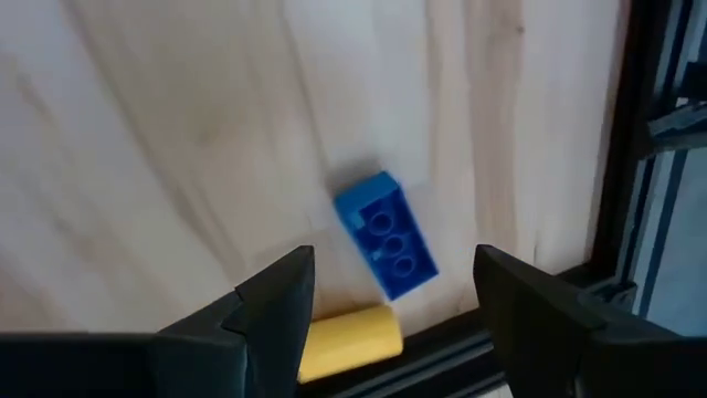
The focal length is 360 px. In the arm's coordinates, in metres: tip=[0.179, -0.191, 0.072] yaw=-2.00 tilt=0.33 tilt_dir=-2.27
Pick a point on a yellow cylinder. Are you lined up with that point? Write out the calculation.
Yellow cylinder: at (348, 336)
Going straight down, the gripper lands at: (329, 172)
Gap right in the image ≈ 0.002 m
Gap up in the image ≈ -0.091 m
Image right, in the arm's axes = (cos(yaw), sin(yaw)) = (cos(-2.00), sin(-2.00)) = (-0.416, -0.909)
Image up, in the arm's axes = (-sin(yaw), cos(yaw)) = (0.909, -0.416)
Move = gap right · image right + gap up · image up = 0.002 · (-0.416, -0.909) + (-0.091) · (0.909, -0.416) = (-0.084, 0.036) m
New position = tip + move = (0.179, -0.191) + (-0.084, 0.036) = (0.095, -0.155) m
Distance to move = √((-0.084)² + 0.036²) = 0.091 m
Lined up (within 0.02 m)? 0.091 ≥ 0.02, so no
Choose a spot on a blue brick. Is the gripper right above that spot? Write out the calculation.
Blue brick: at (387, 234)
Going straight down, the gripper lands at: (329, 172)
Gap right in the image ≈ 0.023 m
Gap up in the image ≈ -0.029 m
Image right, in the arm's axes = (cos(yaw), sin(yaw)) = (cos(-2.00), sin(-2.00)) = (-0.416, -0.909)
Image up, in the arm's axes = (-sin(yaw), cos(yaw)) = (0.909, -0.416)
Move = gap right · image right + gap up · image up = 0.023 · (-0.416, -0.909) + (-0.029) · (0.909, -0.416) = (-0.036, -0.009) m
New position = tip + move = (0.179, -0.191) + (-0.036, -0.009) = (0.143, -0.200) m
Distance to move = √((-0.036)² + (-0.009)²) = 0.037 m
Lined up (within 0.02 m)? 0.037 ≥ 0.02, so no
